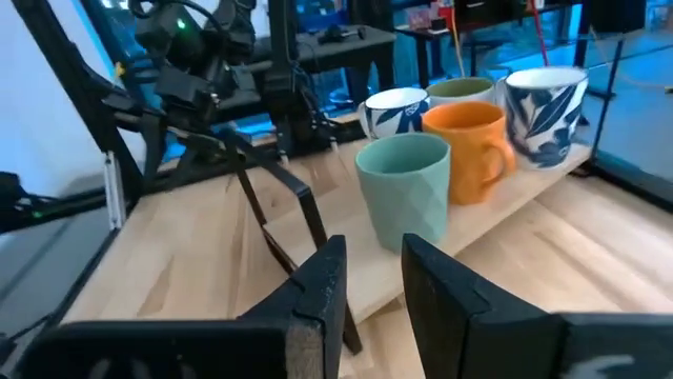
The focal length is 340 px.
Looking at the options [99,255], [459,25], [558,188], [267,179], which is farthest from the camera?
[459,25]

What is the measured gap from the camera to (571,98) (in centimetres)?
37.4

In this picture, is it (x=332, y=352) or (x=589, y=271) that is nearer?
(x=332, y=352)

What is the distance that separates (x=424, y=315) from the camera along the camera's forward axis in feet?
0.271

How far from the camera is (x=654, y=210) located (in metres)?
0.393

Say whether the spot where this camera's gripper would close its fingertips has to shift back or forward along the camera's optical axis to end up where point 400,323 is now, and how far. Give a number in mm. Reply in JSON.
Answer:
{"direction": "forward", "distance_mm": 222}

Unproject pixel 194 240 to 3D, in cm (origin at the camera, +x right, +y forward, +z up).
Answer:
(-23.2, 52.9, -7.8)

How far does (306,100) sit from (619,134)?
7.972ft

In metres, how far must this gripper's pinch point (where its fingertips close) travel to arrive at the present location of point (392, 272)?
0.231

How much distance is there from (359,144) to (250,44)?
299mm

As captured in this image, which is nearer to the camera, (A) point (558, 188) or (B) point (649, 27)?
(A) point (558, 188)

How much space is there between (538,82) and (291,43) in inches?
17.66

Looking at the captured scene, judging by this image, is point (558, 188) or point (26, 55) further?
point (26, 55)

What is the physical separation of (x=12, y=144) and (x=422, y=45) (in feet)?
10.157

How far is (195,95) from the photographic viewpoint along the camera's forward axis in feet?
1.325

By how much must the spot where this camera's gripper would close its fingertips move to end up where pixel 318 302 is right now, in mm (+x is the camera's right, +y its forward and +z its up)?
(-15, -46, -2)

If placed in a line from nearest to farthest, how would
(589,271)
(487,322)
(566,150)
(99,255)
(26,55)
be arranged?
1. (487,322)
2. (589,271)
3. (566,150)
4. (99,255)
5. (26,55)

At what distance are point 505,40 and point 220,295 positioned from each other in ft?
12.649

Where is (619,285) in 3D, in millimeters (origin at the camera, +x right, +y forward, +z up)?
(263, 320, -91)

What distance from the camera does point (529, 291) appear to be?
33.5 cm

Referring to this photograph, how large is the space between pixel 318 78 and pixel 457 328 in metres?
1.020

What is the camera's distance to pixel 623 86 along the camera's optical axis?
285.8cm

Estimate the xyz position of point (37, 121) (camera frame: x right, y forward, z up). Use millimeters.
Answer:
(-2334, 2573, 523)

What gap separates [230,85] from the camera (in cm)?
51.2

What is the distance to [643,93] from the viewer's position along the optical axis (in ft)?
8.744

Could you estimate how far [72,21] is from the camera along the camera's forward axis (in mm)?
2814

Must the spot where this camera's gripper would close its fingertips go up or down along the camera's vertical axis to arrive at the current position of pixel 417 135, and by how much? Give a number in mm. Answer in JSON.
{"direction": "up", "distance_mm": 75}
